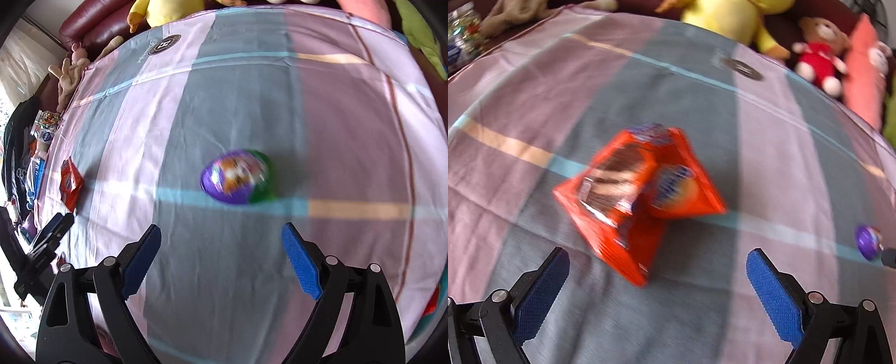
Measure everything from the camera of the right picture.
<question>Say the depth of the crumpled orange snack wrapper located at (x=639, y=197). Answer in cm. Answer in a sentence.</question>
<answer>From where the picture was taken, the crumpled orange snack wrapper located at (x=639, y=197) is about 12.4cm away.</answer>
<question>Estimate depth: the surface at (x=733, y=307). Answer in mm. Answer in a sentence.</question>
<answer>The depth of the surface at (x=733, y=307) is 131mm.</answer>
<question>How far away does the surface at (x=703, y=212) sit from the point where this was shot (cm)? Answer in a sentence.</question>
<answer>Along the camera's viewing axis, the surface at (x=703, y=212) is 14.1cm out.</answer>
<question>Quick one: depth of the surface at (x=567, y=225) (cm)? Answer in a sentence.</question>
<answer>Relative to the camera, the surface at (x=567, y=225) sits at a depth of 13.6cm.</answer>
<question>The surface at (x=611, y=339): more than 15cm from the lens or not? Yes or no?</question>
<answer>No</answer>
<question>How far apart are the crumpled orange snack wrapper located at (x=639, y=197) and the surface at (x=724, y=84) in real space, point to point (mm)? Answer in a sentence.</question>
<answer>The distance separating the crumpled orange snack wrapper located at (x=639, y=197) and the surface at (x=724, y=84) is roughly 252mm.</answer>
